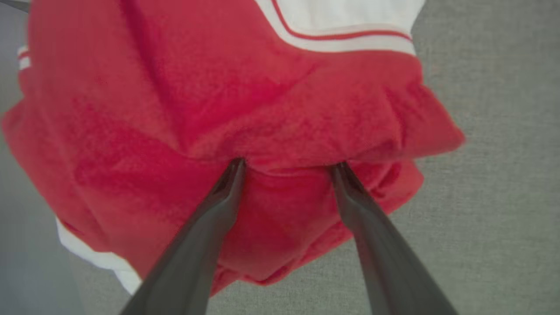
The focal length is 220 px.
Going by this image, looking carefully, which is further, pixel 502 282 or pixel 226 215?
pixel 502 282

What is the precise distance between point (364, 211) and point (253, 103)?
0.07 metres

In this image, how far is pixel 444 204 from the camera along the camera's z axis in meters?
0.12

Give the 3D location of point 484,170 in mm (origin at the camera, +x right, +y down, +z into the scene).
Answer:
(111, 11, 110)

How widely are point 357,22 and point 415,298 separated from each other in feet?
0.36

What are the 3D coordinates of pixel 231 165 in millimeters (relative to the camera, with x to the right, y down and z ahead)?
(-22, 7, 99)

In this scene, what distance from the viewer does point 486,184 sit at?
0.366 ft

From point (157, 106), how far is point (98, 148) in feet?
0.12

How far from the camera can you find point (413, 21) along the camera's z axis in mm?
103

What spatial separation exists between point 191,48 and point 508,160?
17.4 cm

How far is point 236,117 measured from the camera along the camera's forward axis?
0.10 m

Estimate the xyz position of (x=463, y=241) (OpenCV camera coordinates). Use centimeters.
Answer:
(10.6, 5.2, 11.7)

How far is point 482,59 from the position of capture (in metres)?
0.10

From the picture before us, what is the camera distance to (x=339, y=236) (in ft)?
0.37

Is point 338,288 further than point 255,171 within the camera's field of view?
Yes

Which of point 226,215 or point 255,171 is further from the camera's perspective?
point 255,171

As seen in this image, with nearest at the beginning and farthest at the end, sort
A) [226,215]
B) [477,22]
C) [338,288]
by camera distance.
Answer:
[226,215]
[477,22]
[338,288]

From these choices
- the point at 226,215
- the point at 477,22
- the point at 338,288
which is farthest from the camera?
the point at 338,288

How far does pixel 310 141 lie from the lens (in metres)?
0.09

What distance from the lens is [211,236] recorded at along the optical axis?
68 mm

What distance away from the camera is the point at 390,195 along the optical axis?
10.6 cm

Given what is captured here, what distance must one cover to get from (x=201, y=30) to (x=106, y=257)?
0.14 metres

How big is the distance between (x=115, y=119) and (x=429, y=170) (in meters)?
0.17
